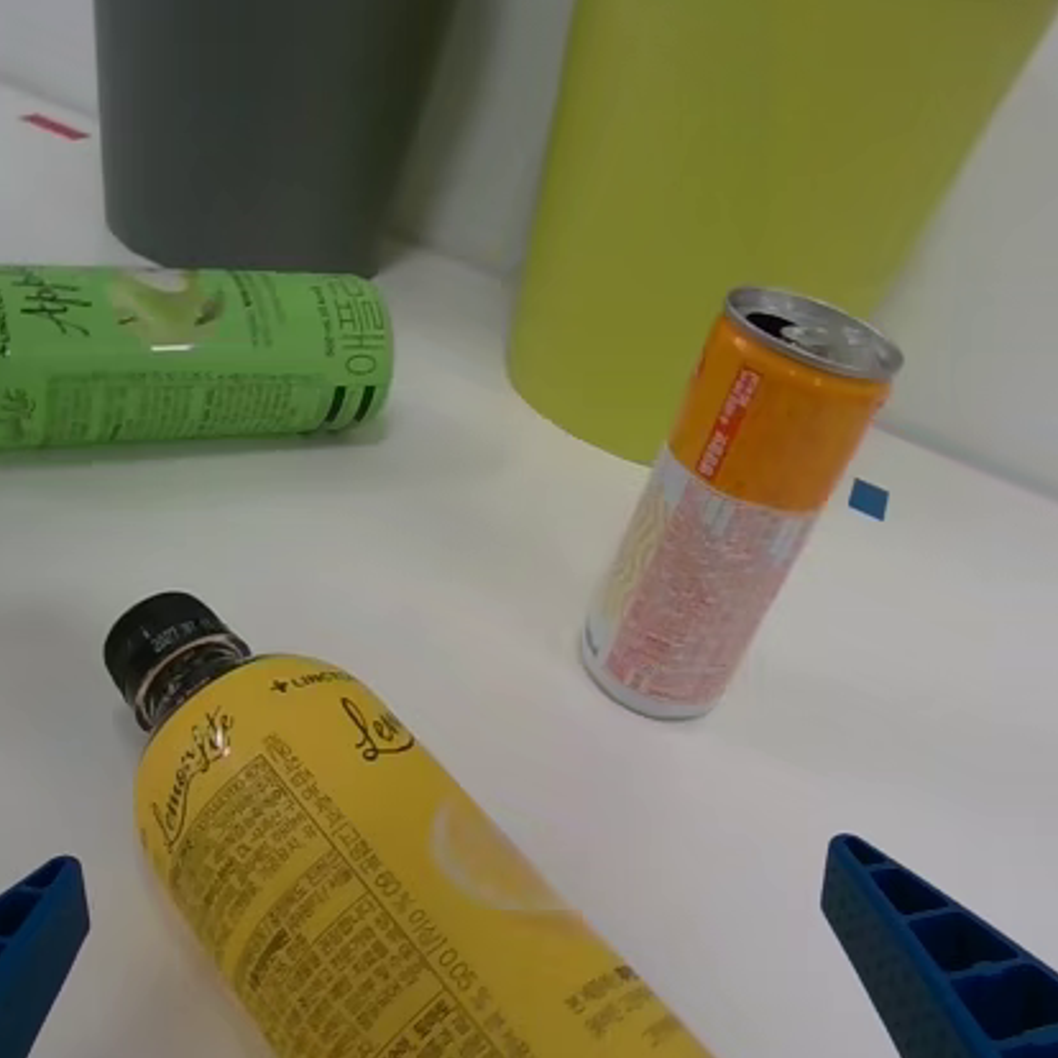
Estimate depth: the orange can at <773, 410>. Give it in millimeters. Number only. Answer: 267
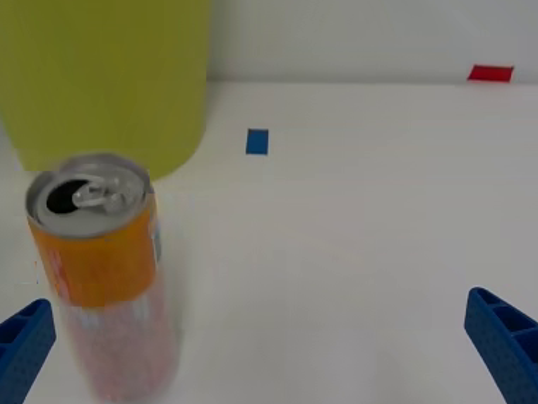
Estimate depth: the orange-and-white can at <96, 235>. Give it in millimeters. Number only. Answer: 212
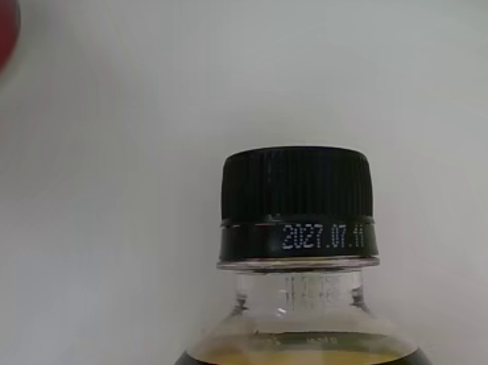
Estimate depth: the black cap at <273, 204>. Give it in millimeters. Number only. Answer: 104
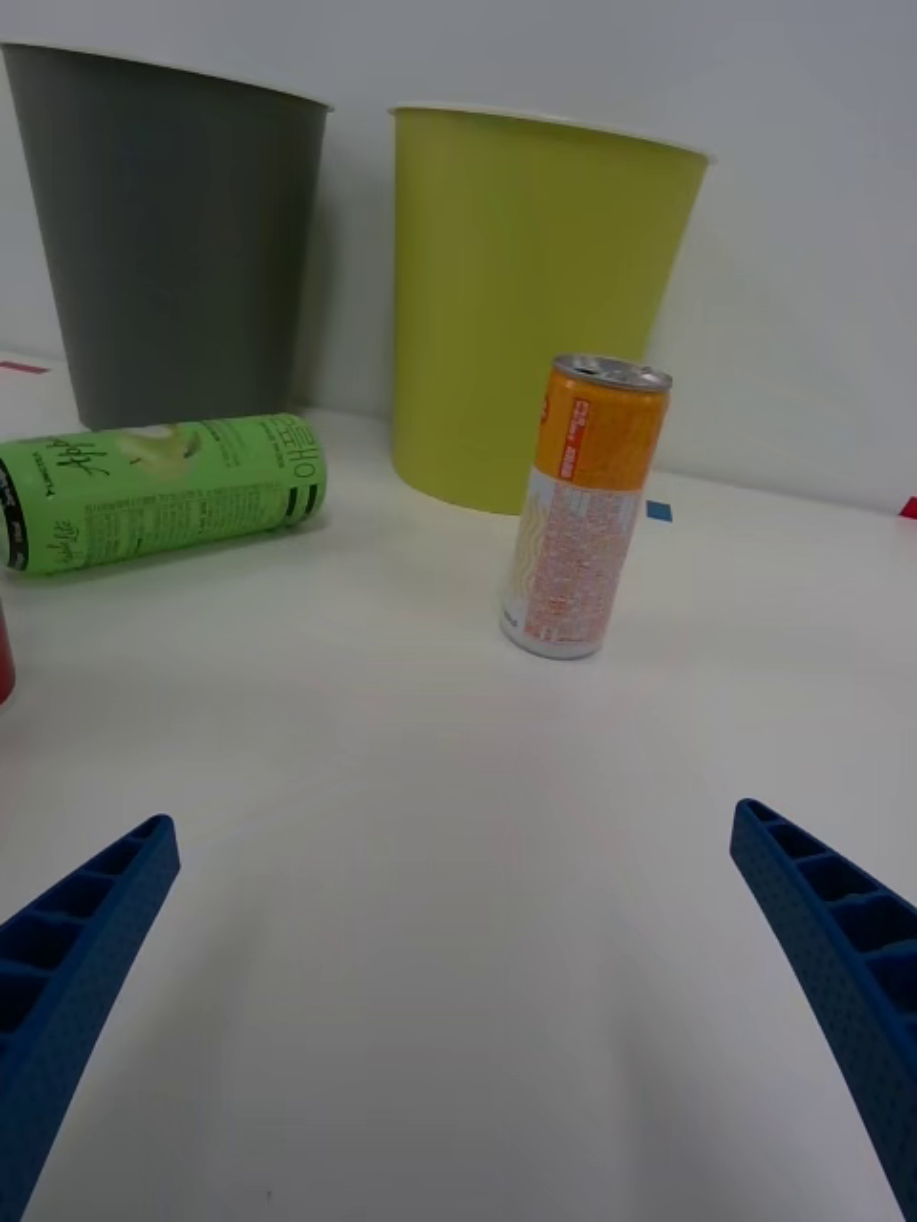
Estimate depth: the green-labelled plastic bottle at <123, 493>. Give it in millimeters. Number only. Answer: 348
